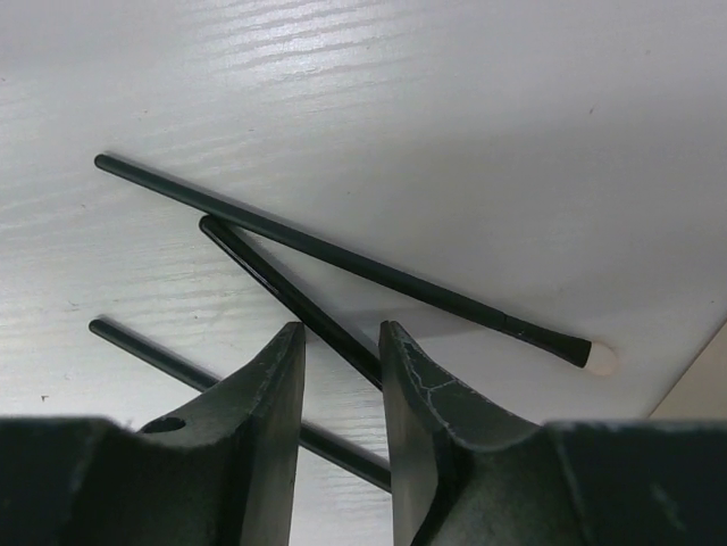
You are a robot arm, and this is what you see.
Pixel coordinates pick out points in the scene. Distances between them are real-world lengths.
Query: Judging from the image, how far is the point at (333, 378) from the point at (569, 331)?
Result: Estimated: 0.074 metres.
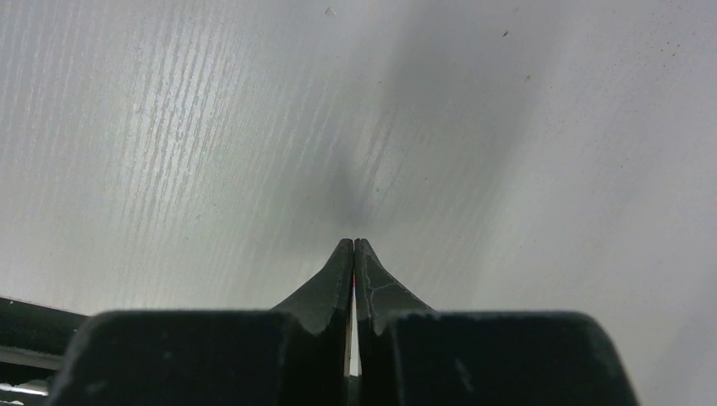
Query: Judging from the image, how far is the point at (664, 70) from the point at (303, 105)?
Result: Estimated: 0.156 metres.
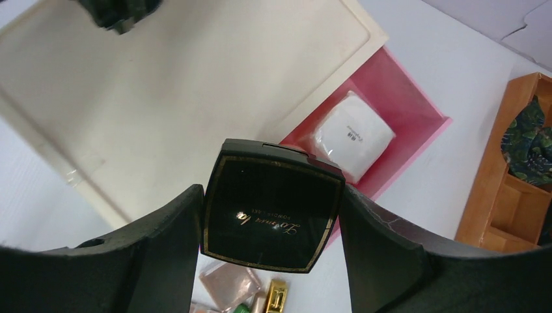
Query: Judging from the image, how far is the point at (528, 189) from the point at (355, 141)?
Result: Estimated: 0.412 metres.
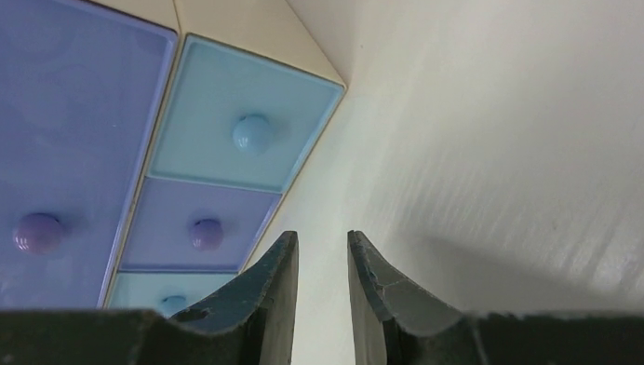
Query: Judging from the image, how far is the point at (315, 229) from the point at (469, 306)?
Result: Estimated: 0.096 metres.
